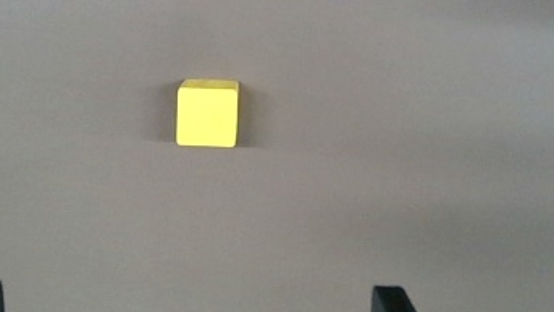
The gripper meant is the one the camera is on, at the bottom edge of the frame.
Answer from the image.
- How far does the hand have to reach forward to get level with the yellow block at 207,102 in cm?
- 35.4 cm
